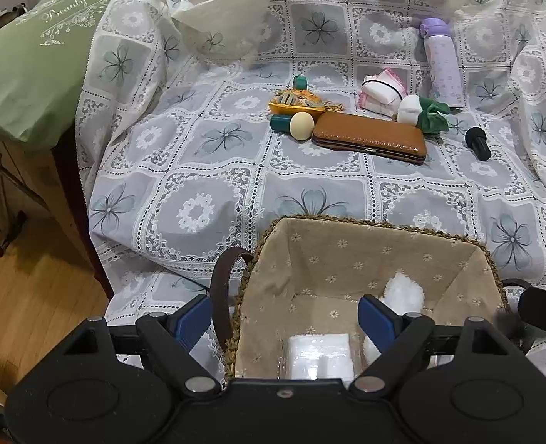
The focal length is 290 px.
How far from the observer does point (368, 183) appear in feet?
0.97

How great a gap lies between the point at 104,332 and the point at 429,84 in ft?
2.08

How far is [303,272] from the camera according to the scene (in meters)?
0.29

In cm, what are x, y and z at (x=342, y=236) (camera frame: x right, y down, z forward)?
(6.6, 1.4, 27.0)

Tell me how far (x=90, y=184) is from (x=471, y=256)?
513mm

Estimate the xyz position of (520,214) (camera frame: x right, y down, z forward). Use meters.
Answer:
(0.304, -0.014, 0.257)

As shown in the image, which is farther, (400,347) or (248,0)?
(248,0)

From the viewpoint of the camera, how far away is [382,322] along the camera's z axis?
0.359 feet

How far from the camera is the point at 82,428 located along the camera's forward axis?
0.122 feet

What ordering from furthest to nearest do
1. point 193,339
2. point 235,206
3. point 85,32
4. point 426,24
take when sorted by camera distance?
point 426,24
point 85,32
point 235,206
point 193,339

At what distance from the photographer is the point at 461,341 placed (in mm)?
69

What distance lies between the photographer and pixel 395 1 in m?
0.40

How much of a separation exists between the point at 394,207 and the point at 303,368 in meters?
0.18

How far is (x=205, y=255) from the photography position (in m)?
0.29

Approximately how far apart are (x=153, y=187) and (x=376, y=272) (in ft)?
0.90

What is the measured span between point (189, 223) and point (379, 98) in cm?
34.7

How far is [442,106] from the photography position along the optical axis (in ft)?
1.16

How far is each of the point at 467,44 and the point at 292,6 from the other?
1.171 ft

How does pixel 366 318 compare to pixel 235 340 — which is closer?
pixel 366 318

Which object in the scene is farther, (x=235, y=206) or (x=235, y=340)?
(x=235, y=206)

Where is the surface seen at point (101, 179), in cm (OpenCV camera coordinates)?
(-24.2, -6.2, 35.1)

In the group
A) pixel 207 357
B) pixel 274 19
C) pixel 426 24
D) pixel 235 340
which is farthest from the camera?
pixel 274 19

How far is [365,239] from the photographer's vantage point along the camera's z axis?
26.7cm
